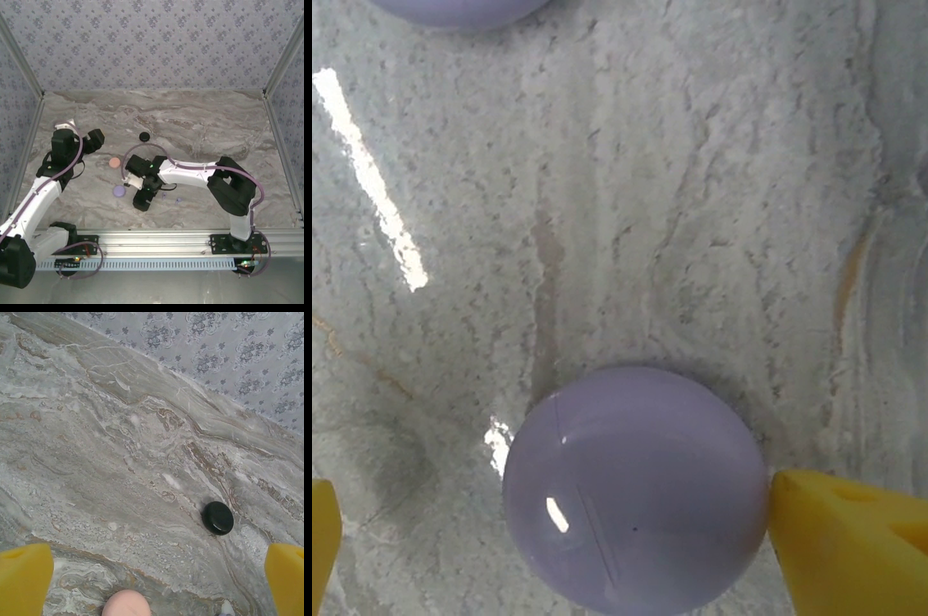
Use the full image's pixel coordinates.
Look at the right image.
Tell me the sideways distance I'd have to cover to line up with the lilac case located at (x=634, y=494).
Right 0.6 in
